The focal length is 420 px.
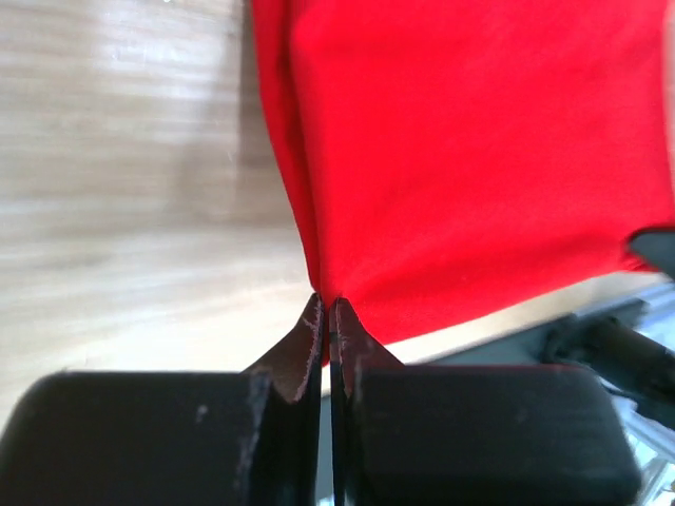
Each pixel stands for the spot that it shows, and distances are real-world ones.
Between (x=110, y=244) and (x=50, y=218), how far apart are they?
22 millimetres

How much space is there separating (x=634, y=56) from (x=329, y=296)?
25.3cm

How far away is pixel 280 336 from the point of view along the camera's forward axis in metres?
0.228

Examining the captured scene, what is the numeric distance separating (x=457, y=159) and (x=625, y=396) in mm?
369

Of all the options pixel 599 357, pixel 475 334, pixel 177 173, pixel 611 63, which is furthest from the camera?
pixel 599 357

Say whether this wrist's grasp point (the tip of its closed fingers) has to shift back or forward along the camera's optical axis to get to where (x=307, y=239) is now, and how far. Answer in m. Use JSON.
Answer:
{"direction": "forward", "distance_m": 0.024}

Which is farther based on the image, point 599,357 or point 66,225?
point 599,357

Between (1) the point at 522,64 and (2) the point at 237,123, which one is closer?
(2) the point at 237,123

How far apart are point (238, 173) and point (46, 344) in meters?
0.104

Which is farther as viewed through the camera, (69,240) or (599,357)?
(599,357)

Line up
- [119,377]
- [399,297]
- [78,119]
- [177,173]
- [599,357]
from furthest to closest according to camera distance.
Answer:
[599,357]
[399,297]
[177,173]
[78,119]
[119,377]

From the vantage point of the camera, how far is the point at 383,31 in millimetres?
173

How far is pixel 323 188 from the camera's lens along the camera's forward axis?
174 mm

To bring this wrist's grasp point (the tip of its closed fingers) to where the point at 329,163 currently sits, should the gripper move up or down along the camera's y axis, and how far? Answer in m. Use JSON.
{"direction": "up", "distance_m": 0.057}

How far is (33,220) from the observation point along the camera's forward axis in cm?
14.5

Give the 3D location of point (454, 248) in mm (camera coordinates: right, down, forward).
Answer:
(59, -4, 212)

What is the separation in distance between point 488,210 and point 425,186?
0.146 feet

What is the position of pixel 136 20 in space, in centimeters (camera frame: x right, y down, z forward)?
(-6.7, -7.8, 13.6)

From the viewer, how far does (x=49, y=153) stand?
139 millimetres

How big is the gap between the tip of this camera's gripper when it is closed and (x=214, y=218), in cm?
6.8

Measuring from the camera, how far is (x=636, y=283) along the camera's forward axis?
1.536ft

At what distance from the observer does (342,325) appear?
0.112m

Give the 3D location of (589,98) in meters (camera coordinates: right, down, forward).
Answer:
(0.152, -0.095, 0.248)

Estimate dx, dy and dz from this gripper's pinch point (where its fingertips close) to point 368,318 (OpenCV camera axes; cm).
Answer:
(1.7, 1.1, 4.2)

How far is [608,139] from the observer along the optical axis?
259 millimetres

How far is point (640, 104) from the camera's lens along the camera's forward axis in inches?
10.46

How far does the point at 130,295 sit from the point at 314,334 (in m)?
0.107
